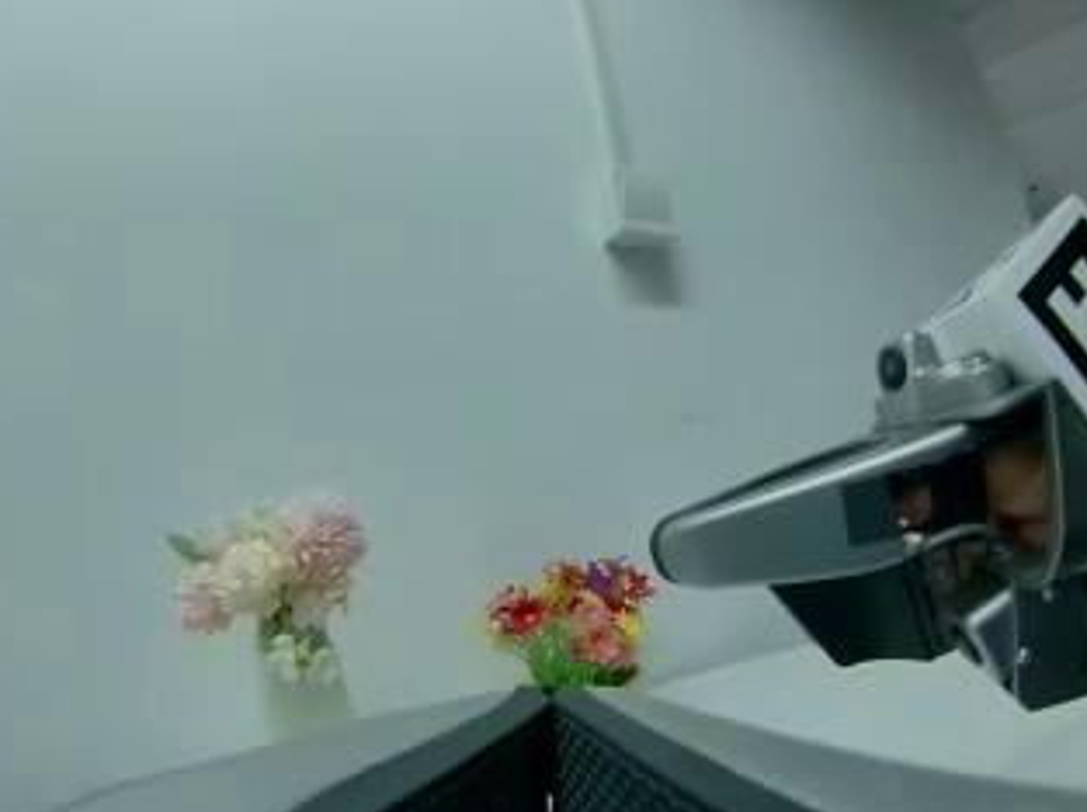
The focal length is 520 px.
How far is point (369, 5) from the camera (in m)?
0.507
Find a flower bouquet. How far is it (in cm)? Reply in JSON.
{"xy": [574, 629], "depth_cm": 41.9}
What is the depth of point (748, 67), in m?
0.803
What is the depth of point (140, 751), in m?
0.349
